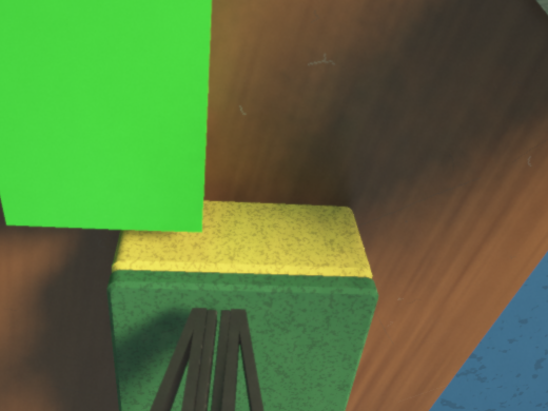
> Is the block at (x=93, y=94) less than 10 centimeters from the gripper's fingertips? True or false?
true
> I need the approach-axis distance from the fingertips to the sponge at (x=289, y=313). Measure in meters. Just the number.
0.007
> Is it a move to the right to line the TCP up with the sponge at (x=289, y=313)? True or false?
true
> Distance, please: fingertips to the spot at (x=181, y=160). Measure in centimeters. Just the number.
3.4
